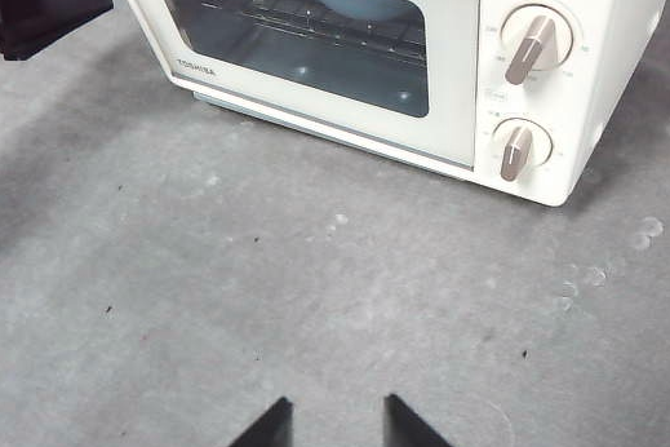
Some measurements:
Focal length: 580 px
Looking through the camera, the knob @ (536,32) is about 281 mm away.
The width of the knob @ (536,32) is 33 mm.
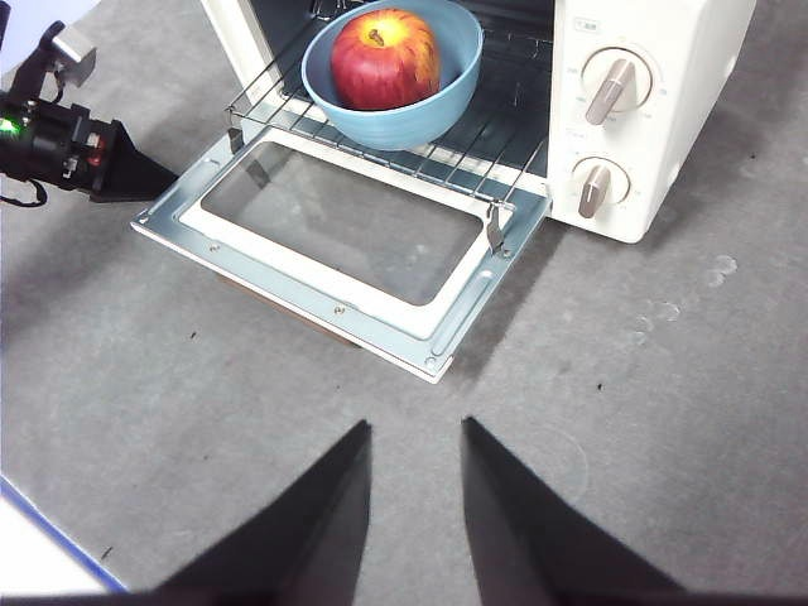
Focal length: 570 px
Looking through the camera, the blue bowl is about 360 mm away.
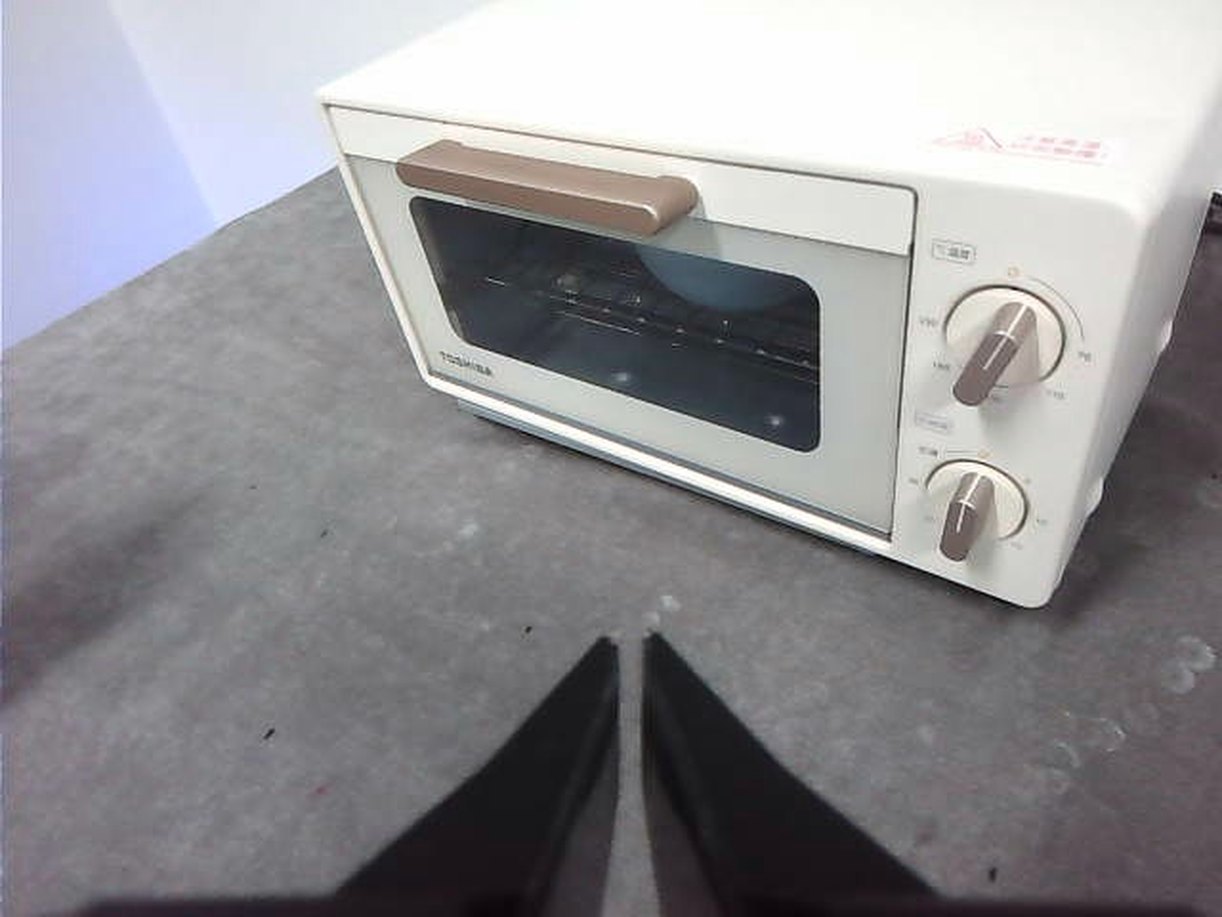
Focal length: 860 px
Looking through the camera, the handle @ (642,205) is about 301 mm away.
